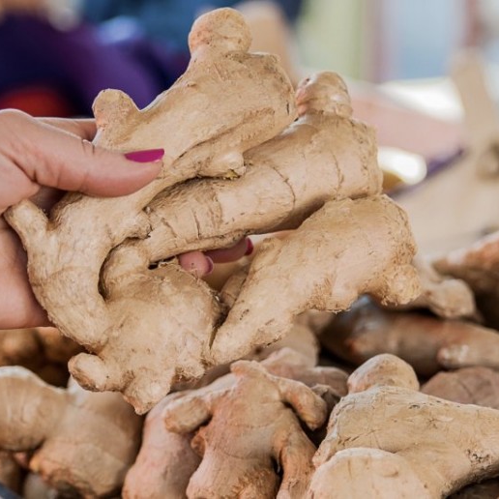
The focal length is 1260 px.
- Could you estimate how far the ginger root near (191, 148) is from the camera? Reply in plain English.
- About 50.2 centimetres.
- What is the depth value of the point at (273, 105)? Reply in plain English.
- Roughly 50.4 centimetres.
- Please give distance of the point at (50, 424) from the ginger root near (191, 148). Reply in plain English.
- I get 15.7 centimetres.
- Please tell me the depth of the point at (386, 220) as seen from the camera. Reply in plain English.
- 51.3 centimetres or so.
